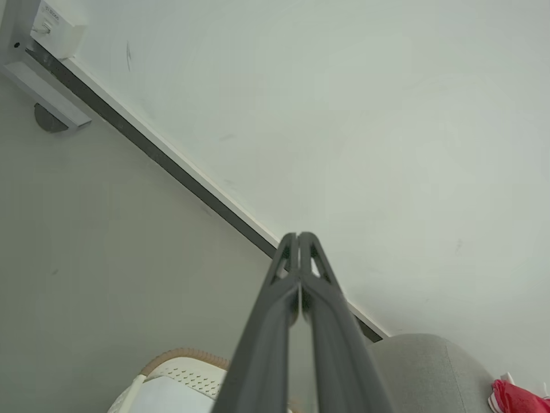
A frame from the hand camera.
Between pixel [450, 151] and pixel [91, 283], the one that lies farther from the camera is pixel [450, 151].
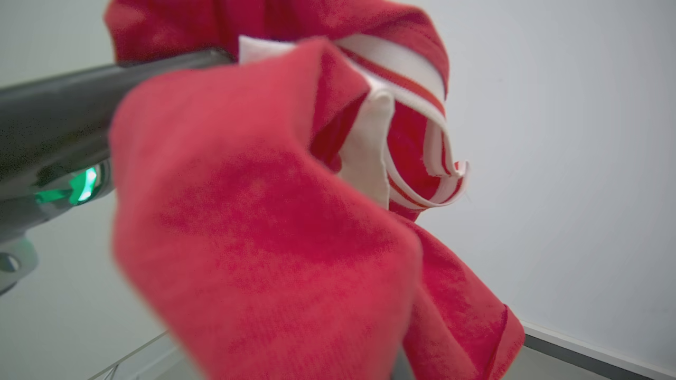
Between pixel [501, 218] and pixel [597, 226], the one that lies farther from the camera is pixel [501, 218].
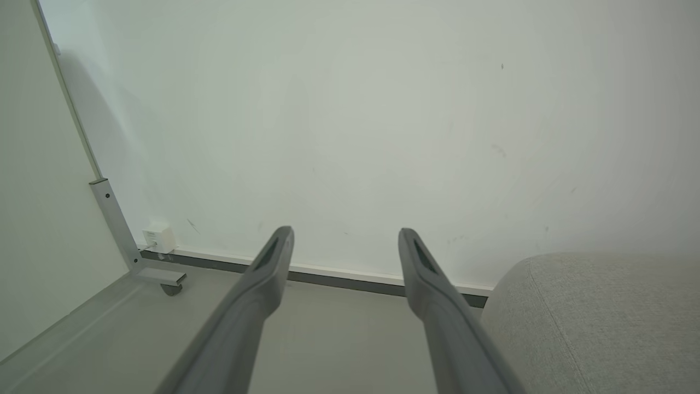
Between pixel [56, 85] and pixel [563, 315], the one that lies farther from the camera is pixel [56, 85].
